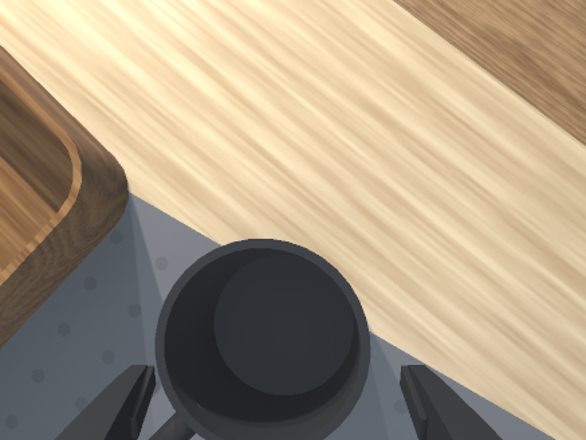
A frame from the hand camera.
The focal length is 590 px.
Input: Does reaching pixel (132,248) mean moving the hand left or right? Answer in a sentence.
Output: For alignment with pixel (132,248), the direction of travel is left.
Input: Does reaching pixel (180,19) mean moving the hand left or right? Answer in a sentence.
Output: For alignment with pixel (180,19), the direction of travel is left.
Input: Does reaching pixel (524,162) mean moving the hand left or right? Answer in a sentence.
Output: For alignment with pixel (524,162), the direction of travel is right.
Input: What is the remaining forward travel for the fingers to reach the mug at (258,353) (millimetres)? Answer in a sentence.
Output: The mug at (258,353) lies ahead of the gripper tips, along the gripper axis, by 88 millimetres.
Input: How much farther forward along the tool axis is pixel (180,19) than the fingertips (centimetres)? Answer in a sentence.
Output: The forward offset of pixel (180,19) from the gripper's fingertips along the tool axis is 15.6 centimetres.
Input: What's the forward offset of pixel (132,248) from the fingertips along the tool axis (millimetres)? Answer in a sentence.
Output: The approach depth from the fingertips to pixel (132,248) is about 116 millimetres.
